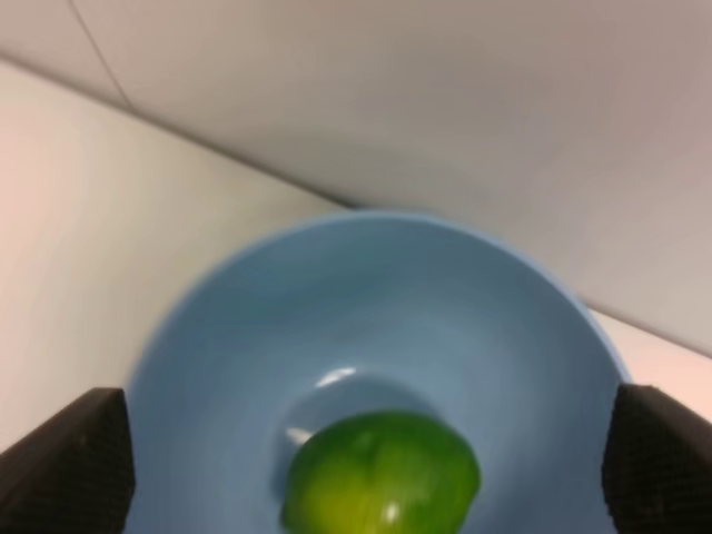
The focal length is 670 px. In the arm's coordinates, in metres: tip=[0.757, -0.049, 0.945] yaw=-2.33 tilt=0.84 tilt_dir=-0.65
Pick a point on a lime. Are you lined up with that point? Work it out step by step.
Lime: pixel (381, 473)
Going straight down, the gripper lands at: (413, 516)
Offset right in the image ≈ -0.012 m
Offset up in the image ≈ 0.015 m
Image right, in the arm's axes = (cos(yaw), sin(yaw)) = (cos(-2.33), sin(-2.33)) = (-0.688, -0.725)
Image up, in the arm's axes = (-sin(yaw), cos(yaw)) = (0.725, -0.688)
Move = offset right · image right + offset up · image up = -0.012 · (-0.688, -0.725) + 0.015 · (0.725, -0.688) = (0.019, -0.002) m
New position = tip + move = (0.757, -0.049) + (0.019, -0.002) = (0.776, -0.051) m
Length of the move = √(0.019² + (-0.002)²) = 0.019 m
Lined up (within 0.02 m)? 0.019 < 0.02, so yes
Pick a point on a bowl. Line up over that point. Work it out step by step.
Bowl: pixel (223, 334)
Going straight down, the gripper lands at: (413, 516)
Offset right in the image ≈ -0.081 m
Offset up in the image ≈ 0.079 m
Image right, in the arm's axes = (cos(yaw), sin(yaw)) = (cos(-2.33), sin(-2.33)) = (-0.688, -0.725)
Image up, in the arm's axes = (-sin(yaw), cos(yaw)) = (0.725, -0.688)
Move = offset right · image right + offset up · image up = -0.081 · (-0.688, -0.725) + 0.079 · (0.725, -0.688) = (0.113, 0.004) m
New position = tip + move = (0.757, -0.049) + (0.113, 0.004) = (0.870, -0.045) m
Length of the move = √(0.113² + 0.004²) = 0.113 m
Lined up already (within 0.02 m)? 0.113 ≥ 0.02, so no
